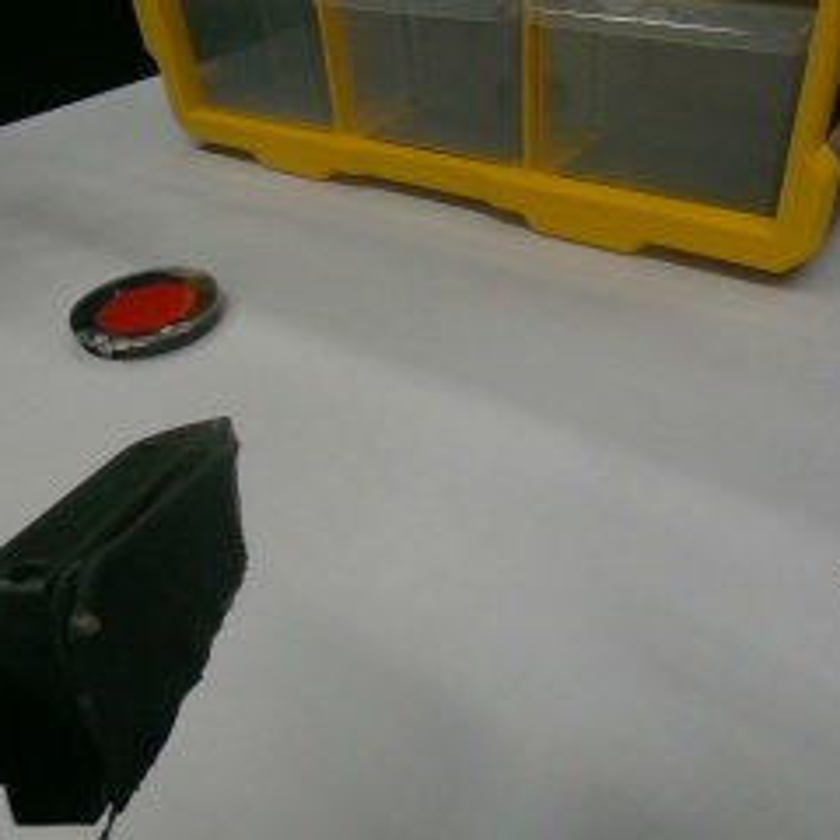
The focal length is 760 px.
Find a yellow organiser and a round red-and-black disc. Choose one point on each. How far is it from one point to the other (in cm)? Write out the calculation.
Yellow organiser: pixel (659, 124), depth: about 31.7 cm
Round red-and-black disc: pixel (145, 313), depth: about 31.4 cm
Difference across the image: about 22.8 cm
Depth difference = 31.7 - 31.4 = 0.3 cm
Total distance = sqrt(difference across the image^2 + depth difference^2) = sqrt(22.8^2 + 0.3^2) = 22.8 cm
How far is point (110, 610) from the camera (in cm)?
6.5
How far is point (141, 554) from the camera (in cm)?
7.0
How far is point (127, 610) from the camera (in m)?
0.068
